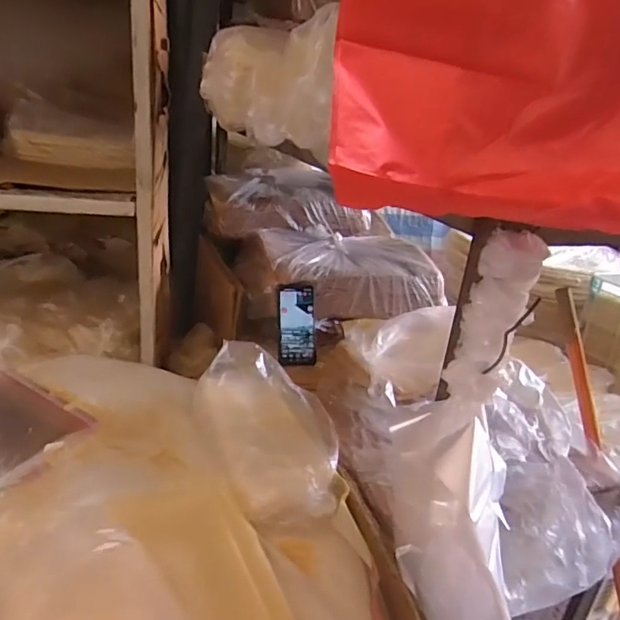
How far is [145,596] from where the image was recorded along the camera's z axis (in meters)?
0.454

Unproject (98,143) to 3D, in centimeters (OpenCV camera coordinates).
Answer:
(-46.6, -36.8, 113.5)

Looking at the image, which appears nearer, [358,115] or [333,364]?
[358,115]

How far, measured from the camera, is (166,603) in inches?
18.39

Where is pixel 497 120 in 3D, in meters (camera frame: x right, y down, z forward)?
(0.128, -0.129, 0.351)

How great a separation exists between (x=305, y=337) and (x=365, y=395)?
0.681ft

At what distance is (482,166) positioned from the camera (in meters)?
0.352

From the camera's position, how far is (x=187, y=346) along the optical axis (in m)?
1.133

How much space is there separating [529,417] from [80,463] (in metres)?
0.762

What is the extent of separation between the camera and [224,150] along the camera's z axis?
5.342ft

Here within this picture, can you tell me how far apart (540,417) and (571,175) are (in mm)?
716

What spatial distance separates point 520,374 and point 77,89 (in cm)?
111.0

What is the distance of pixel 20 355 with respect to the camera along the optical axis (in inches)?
38.54

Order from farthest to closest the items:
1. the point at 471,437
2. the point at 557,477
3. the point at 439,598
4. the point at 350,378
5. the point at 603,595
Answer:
the point at 603,595, the point at 350,378, the point at 557,477, the point at 439,598, the point at 471,437

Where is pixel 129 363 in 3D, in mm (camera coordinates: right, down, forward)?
(-359, 106, 1021)

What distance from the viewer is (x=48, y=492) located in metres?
0.678

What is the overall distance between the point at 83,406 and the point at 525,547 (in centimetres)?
71.3

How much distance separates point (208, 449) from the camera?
29.80 inches

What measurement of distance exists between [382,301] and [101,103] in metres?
0.758

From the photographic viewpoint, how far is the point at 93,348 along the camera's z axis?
1.034 metres

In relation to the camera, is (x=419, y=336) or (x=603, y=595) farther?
(x=603, y=595)

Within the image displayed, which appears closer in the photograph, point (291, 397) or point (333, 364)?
point (291, 397)

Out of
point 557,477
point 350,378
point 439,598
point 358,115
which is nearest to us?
point 358,115
